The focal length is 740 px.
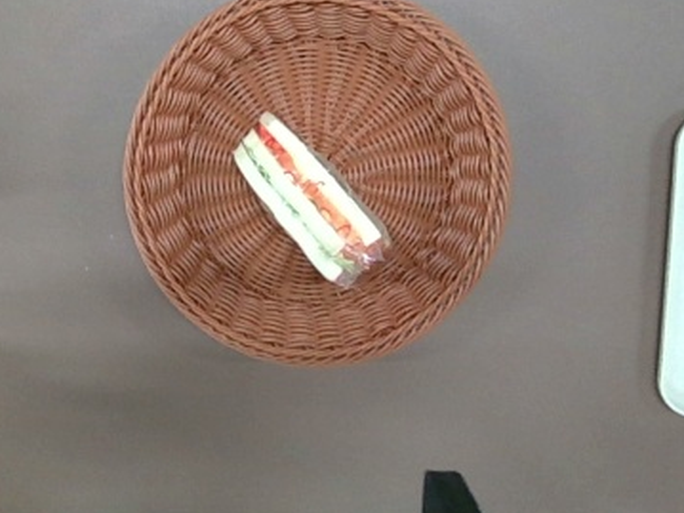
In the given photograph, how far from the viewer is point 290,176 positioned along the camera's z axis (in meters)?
0.539

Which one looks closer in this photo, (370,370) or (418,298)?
(418,298)

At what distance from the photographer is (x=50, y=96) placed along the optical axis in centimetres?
58.8

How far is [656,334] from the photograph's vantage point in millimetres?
663

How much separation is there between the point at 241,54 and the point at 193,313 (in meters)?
0.208

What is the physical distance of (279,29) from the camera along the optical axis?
1.850ft

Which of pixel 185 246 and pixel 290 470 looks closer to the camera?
pixel 185 246

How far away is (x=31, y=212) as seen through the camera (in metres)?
0.606

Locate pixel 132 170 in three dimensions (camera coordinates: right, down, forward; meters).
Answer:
(-0.161, -0.066, 0.552)

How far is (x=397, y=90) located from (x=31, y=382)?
40.5 centimetres

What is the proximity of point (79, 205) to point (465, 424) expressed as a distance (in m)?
0.387

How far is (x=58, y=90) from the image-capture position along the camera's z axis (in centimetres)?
58.7

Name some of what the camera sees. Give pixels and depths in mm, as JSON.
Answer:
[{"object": "basket", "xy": [185, 254], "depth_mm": 595}, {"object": "sandwich", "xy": [311, 203], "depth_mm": 523}]

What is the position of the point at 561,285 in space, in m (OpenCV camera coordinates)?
(0.184, 0.024, 0.649)

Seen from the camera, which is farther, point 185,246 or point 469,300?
point 469,300

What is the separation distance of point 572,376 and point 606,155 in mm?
192

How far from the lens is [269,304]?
617 millimetres

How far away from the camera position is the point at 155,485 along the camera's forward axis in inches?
26.09
